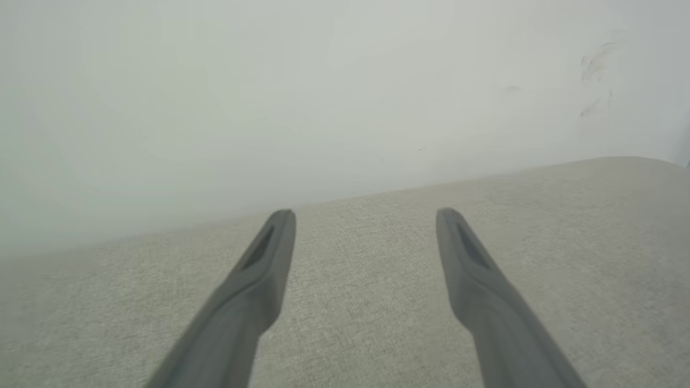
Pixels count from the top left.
* **lens-to-point at (574, 26) distance:** 54.4 cm
* **camera distance the point at (19, 25) minus the point at (146, 318):** 12.5 cm
* **the point at (308, 316) depth:** 21.7 cm
* **spatial distance the point at (121, 303) to the point at (574, 26):** 69.0 cm
